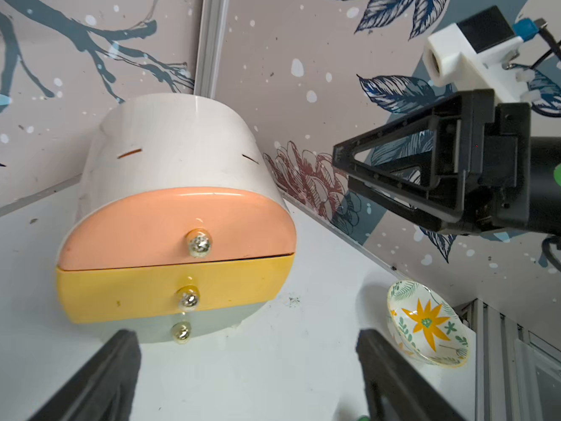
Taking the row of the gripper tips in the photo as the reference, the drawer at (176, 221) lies above it.
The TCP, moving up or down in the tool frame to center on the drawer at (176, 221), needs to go 1.9in down.
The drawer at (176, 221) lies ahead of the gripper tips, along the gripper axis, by 5.3in.
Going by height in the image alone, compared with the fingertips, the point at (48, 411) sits lower.
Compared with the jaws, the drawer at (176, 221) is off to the left.
